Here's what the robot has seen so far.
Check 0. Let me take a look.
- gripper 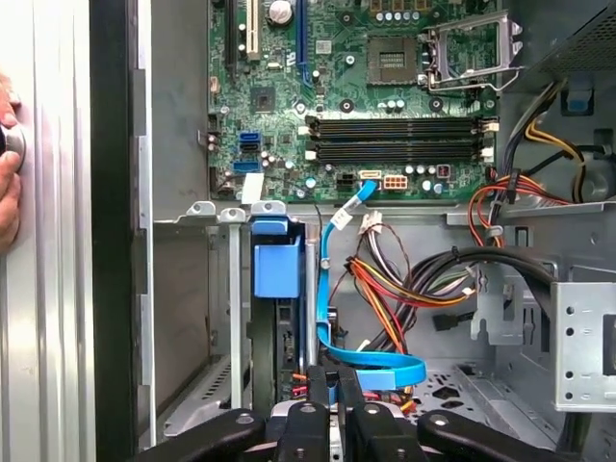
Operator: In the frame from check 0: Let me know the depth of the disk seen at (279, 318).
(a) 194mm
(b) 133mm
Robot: (a) 194mm
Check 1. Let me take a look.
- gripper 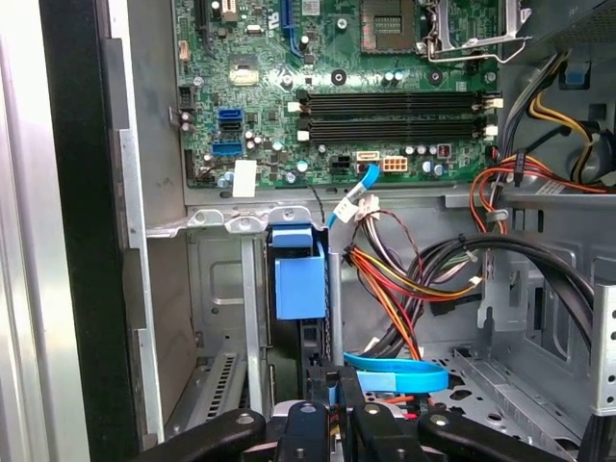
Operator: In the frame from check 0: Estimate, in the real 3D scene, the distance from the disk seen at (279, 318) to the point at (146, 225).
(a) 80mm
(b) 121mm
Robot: (a) 80mm
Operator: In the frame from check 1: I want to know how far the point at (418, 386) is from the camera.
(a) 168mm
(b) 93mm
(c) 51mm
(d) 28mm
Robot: (a) 168mm
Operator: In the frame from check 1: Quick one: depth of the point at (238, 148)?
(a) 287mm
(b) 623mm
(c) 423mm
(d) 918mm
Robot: (a) 287mm
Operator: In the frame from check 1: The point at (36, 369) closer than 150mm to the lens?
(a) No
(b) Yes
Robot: (a) No
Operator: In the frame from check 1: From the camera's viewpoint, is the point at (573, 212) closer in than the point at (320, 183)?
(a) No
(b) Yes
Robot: (b) Yes
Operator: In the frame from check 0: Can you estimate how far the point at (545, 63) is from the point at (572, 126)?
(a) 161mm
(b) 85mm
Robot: (b) 85mm
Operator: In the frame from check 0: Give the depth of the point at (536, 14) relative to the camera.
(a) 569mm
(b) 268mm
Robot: (b) 268mm
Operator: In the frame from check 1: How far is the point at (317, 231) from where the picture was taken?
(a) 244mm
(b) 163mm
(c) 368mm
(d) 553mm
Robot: (b) 163mm
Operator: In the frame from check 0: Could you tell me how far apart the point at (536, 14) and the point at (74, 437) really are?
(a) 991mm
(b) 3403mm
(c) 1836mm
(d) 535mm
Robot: (d) 535mm
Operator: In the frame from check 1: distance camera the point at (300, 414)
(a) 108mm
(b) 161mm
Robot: (a) 108mm
